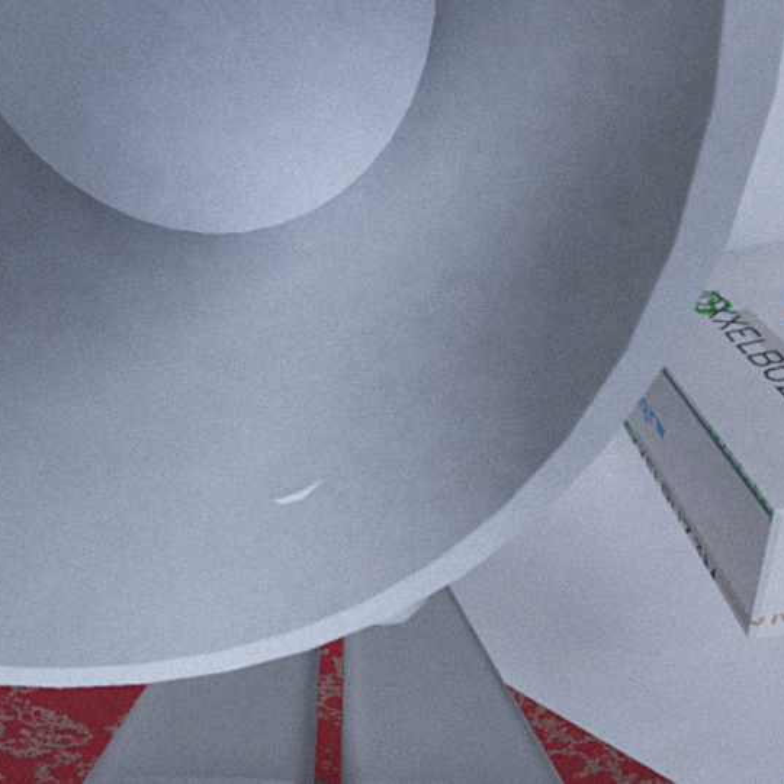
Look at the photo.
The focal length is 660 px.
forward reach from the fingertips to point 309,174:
2 centimeters.
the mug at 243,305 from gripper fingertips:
6 centimeters.
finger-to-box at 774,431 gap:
9 centimeters.
